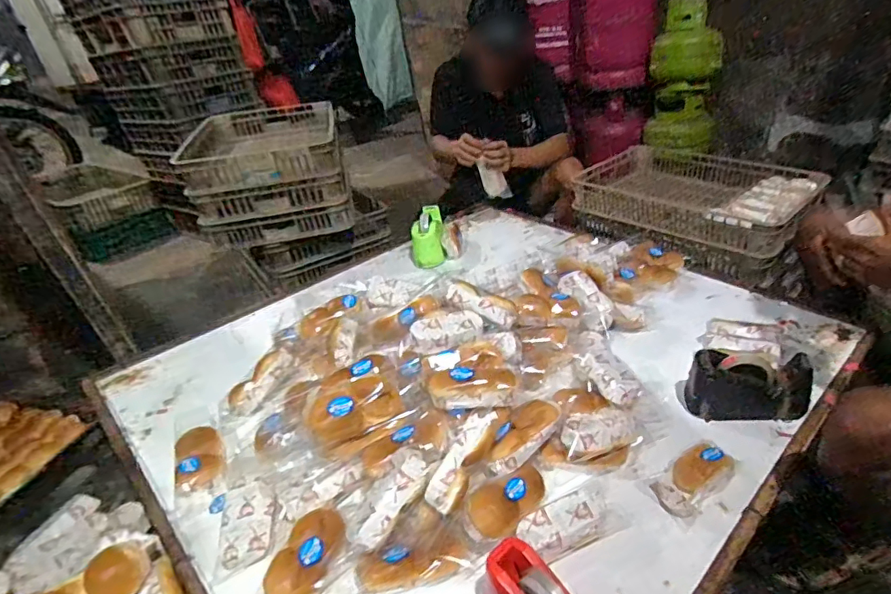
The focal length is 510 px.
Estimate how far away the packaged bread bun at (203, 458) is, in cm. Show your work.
Edge pixels: (196, 408), (198, 510)
True span: about 18.1 cm
Span in pixels = sqrt((198 - 196)^2 + (510 - 408)^2) = 102 px
Distance = focal length * true span / span in pixels = 510 * 18.1 / 102 = 90.5 cm
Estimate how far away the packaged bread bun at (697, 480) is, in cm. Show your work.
Edge pixels: (662, 508), (722, 449)
True span: about 13.3 cm
Span in pixels = sqrt((722 - 662)^2 + (508 - 449)^2) = 84 px
Distance = focal length * true span / span in pixels = 510 * 13.3 / 84 = 80.8 cm
